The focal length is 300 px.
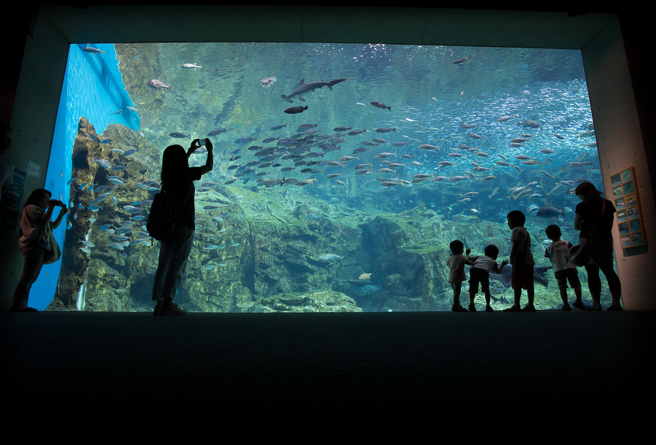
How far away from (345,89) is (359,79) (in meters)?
1.99

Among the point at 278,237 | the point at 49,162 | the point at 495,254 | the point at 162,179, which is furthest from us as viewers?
the point at 278,237

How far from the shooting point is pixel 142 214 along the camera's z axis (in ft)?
40.3

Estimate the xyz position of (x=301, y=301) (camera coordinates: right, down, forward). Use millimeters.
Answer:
(-1512, 4551, 17469)

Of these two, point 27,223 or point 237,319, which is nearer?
point 237,319

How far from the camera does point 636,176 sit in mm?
4660

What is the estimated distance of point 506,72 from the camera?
22.1 meters

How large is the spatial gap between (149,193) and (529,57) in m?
25.5

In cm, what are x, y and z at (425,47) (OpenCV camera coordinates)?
(630, -1135, 1952)

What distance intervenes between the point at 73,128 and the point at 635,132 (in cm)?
1518

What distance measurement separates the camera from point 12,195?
4473 mm

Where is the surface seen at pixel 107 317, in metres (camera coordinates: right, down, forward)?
(-2.25, 0.97, 3.08)

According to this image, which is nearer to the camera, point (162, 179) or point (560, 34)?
point (162, 179)

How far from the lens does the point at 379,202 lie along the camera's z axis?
128 ft

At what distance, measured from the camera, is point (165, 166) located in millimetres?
3391

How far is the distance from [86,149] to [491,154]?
3740 centimetres

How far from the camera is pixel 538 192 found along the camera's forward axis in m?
33.5

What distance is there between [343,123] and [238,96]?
10.6m

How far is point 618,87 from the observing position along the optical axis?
5.00 meters

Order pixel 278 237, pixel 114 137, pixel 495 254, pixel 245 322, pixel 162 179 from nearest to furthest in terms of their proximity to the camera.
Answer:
pixel 245 322 < pixel 162 179 < pixel 495 254 < pixel 114 137 < pixel 278 237

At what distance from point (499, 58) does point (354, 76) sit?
397 inches

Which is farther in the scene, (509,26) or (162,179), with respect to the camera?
(509,26)

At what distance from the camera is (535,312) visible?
4.03 m
